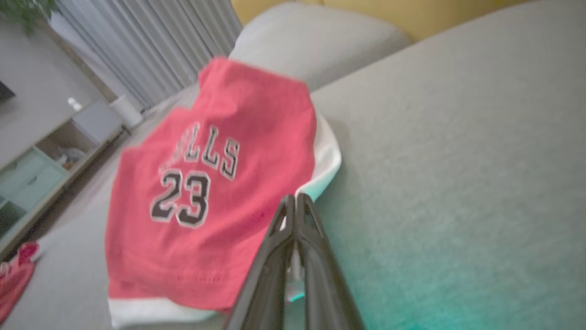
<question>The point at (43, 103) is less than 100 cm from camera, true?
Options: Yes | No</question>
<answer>No</answer>
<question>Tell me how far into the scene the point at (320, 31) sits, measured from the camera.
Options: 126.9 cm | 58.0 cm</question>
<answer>58.0 cm</answer>
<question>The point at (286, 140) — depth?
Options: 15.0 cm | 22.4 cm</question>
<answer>15.0 cm</answer>
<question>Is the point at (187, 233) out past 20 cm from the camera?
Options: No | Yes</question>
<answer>No</answer>
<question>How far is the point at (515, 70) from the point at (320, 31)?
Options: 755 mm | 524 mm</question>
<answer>524 mm</answer>
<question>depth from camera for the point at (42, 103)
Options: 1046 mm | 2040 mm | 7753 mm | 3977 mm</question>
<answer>2040 mm</answer>
